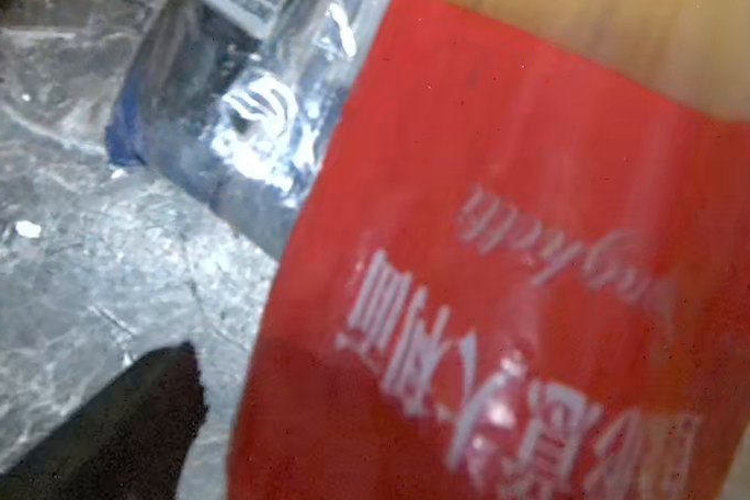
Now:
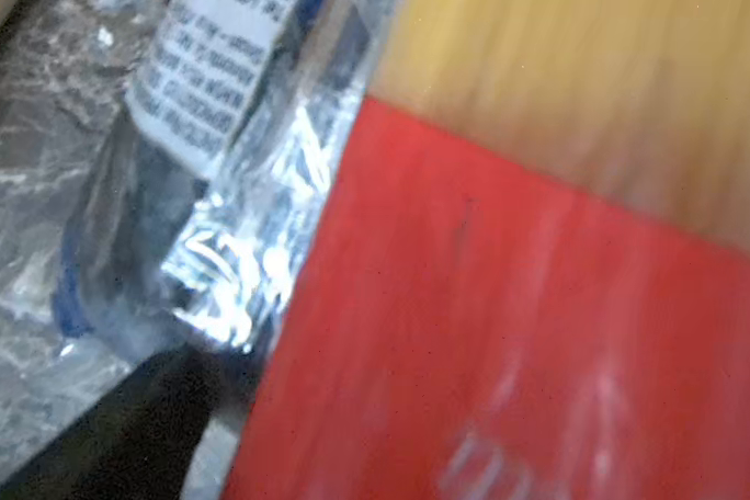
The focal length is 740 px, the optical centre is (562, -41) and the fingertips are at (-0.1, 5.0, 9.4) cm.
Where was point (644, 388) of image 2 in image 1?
[592, 168]
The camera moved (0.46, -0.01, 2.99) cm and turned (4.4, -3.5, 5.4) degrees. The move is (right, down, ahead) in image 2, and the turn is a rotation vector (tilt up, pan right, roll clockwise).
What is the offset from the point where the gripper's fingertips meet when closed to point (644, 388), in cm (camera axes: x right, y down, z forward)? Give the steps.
Match in image 1: (592, 168)
Lens distortion: small
Corrected for the turn = (592, 168) rotated by (-4.4, 3.5, -5.4) degrees = (662, 226)
Disparity in y = 226 - 388 = -162 px
Pixels from centre = 226 - (-41) = 267 px
Depth = (focal length * move down - pixels from centre * move ahead) / disparity = (740 * (-0.01) - 267 * 2.99) / (-162) = (-7.4 - 798.33) / (-162) = -805.73 / (-162) = 5.0 cm
Right of the camera ≈ 0.6 cm
Down from the camera ≈ 2.7 cm
Offset = (right, down, depth) - fingertips = (0.6, 2.7, 5.0) - (-0.1, 5.0, 9.4) = (0.7, -2.3, -4.4) cm
If I closed now, would that point be between the fingertips? no
